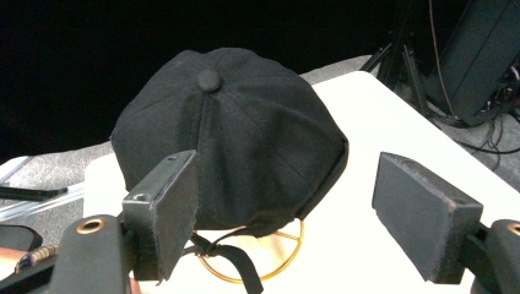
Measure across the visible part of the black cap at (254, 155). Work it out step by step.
Physical size ~ 16.4 cm
Edges: (142, 90), (323, 196)
Apparent size = sqrt((323 - 142)**2 + (196 - 90)**2) = 210 px
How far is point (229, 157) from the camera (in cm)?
18.0
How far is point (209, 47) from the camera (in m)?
1.068
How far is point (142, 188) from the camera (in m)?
0.072
